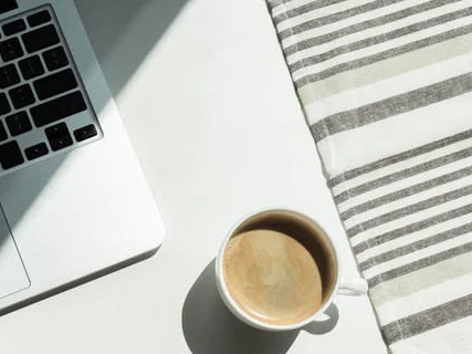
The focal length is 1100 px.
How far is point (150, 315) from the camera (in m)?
0.77
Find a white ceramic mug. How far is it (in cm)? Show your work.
Pixel: (329, 297)
Edges: (216, 271), (365, 280)
Span in the image = sqrt((365 - 216)^2 + (280 - 271)^2) = 149 px
Actual span ≈ 10.1 cm
Depth = focal length * actual span / span in the image = 1100 * 10.1 / 149 = 74.6 cm
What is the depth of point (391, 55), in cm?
80.4
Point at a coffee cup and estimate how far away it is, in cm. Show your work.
Pixel: (280, 270)
Edges: (217, 257), (367, 289)
Span in the image = sqrt((367 - 217)^2 + (289 - 257)^2) = 153 px
Actual span ≈ 10.4 cm
Depth = focal length * actual span / span in the image = 1100 * 10.4 / 153 = 74.8 cm
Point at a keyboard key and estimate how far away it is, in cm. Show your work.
Pixel: (58, 108)
Edges: (32, 118), (84, 99)
Span in the image = sqrt((84 - 32)^2 + (118 - 99)^2) = 55 px
Actual span ≈ 3.8 cm
Depth = focal length * actual span / span in the image = 1100 * 3.8 / 55 = 76.0 cm
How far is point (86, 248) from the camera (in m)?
0.75
